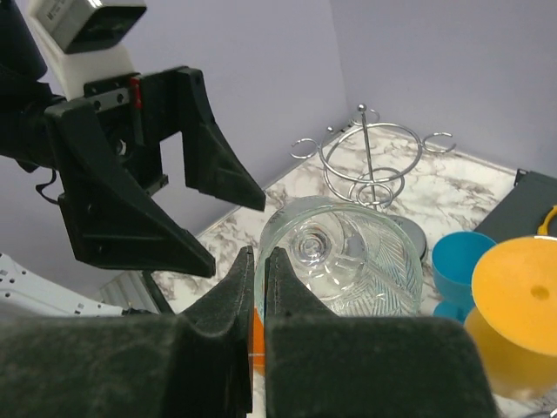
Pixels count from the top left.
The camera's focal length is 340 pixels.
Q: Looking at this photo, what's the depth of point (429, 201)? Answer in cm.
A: 72.2 centimeters
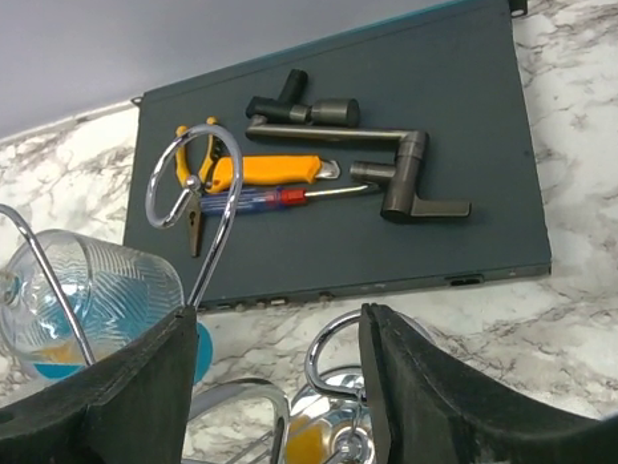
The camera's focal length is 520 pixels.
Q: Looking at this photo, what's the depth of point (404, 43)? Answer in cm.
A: 54.2 centimeters
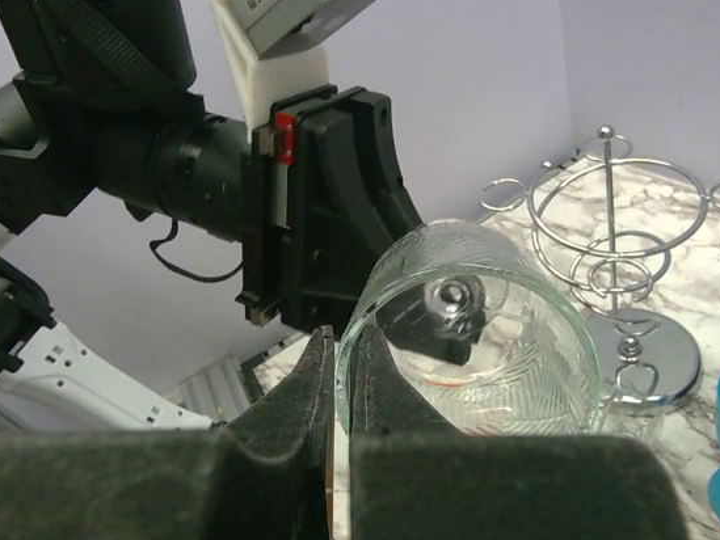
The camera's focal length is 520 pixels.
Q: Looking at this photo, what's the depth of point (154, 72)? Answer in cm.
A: 21.9 centimeters
